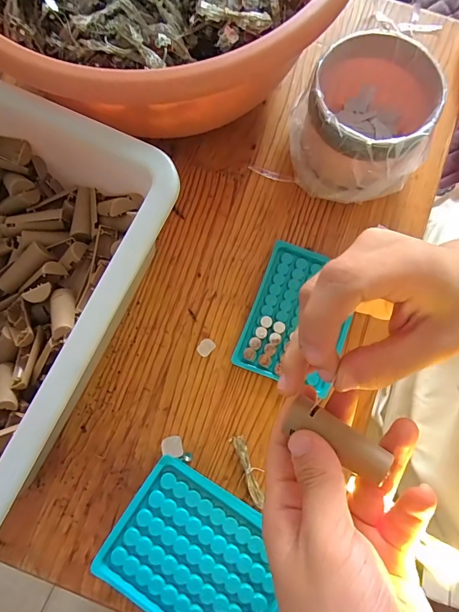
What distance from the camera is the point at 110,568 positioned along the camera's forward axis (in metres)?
0.28

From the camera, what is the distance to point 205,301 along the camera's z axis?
0.38 metres

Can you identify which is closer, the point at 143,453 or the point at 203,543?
the point at 203,543

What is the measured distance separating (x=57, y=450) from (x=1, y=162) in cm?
26.1

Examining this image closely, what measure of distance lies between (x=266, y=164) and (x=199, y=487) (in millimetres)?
324

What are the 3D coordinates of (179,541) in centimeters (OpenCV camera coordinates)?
(-3.7, 17.8, 28.2)

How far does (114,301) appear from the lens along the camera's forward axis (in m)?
0.26

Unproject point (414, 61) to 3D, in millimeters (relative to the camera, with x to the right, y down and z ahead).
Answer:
(171, -225, 351)

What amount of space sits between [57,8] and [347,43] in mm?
254

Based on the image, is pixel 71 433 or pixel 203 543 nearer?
pixel 203 543

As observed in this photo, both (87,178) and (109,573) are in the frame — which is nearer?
(109,573)

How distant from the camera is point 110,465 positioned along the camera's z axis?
34.4cm

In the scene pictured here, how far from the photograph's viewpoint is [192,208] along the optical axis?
398 mm

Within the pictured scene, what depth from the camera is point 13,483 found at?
230 millimetres

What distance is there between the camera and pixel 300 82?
1.408 feet

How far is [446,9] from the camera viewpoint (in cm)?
58.4

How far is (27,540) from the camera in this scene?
0.33m

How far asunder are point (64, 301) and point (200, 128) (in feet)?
0.68

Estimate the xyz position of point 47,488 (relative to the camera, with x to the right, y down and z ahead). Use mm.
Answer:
(-165, 165, 340)

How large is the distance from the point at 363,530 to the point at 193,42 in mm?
396

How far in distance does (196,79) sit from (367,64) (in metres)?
0.21
